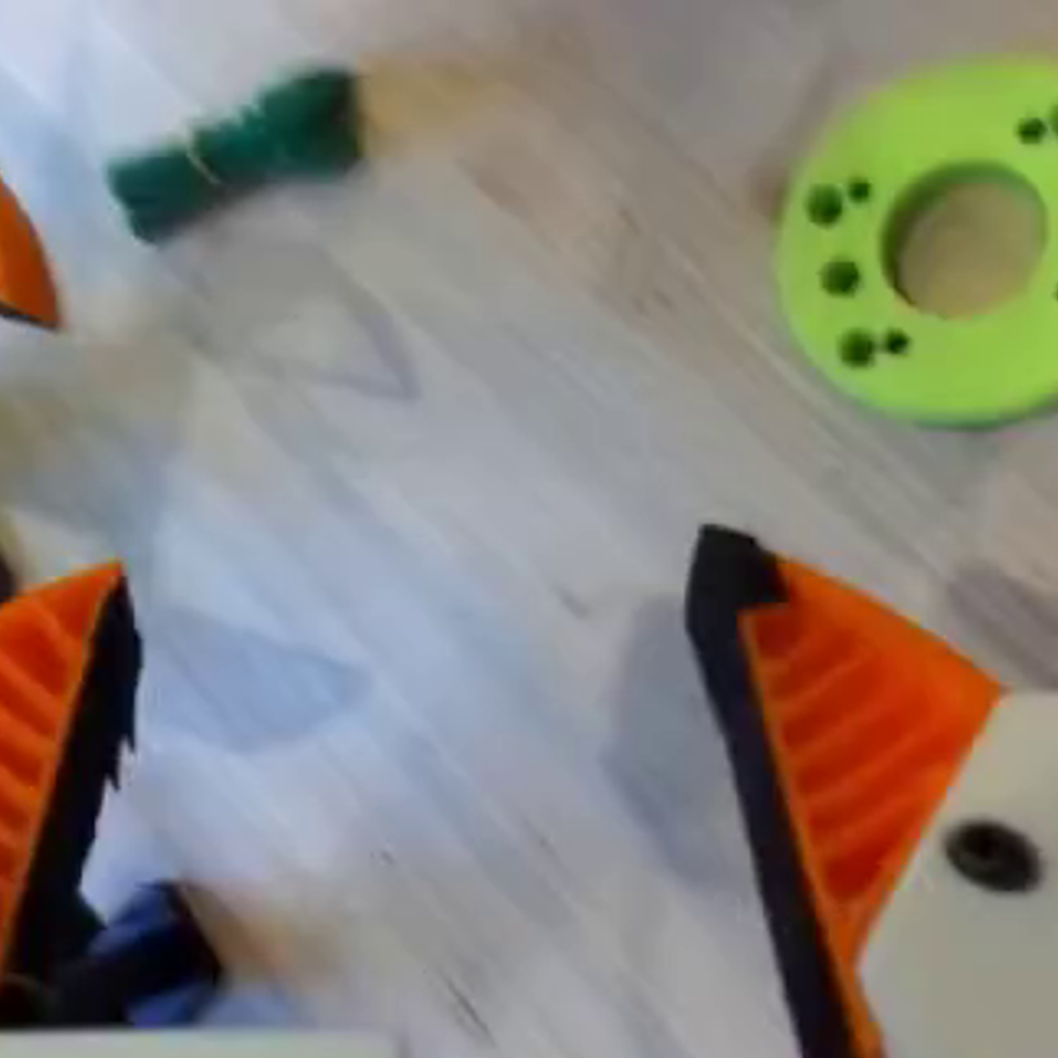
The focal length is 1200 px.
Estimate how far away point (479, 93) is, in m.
0.398
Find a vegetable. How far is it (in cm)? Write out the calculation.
Location: (240, 149)
Edges: (126, 213), (357, 104)
Span in the image = sqrt((357 - 126)^2 + (213 - 104)^2) = 255 px
True span: about 9.6 cm
Depth = focal length * true span / span in the image = 1200 * 9.6 / 255 = 45.2 cm
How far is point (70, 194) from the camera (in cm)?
49.0
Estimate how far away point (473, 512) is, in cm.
40.0
